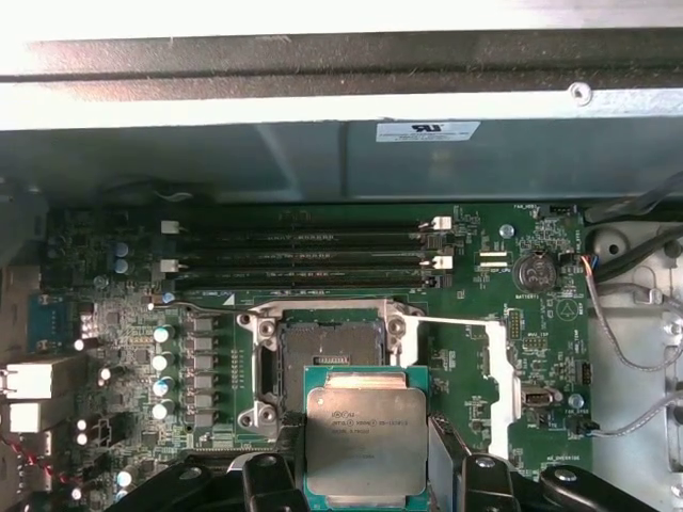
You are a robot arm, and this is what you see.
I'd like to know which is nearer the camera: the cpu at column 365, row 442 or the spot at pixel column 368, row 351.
the cpu at column 365, row 442
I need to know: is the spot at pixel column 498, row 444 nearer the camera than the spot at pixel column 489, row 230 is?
yes
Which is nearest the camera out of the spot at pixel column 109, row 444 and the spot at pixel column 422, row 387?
the spot at pixel column 422, row 387
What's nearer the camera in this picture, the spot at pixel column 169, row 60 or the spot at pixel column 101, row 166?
the spot at pixel column 169, row 60
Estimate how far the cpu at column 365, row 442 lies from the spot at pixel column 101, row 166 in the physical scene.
14.7 cm
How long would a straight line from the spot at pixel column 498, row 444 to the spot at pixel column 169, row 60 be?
18.4 cm
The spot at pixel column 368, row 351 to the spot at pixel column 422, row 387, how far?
7.9 cm
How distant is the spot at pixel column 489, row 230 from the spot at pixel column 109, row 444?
23.5 cm
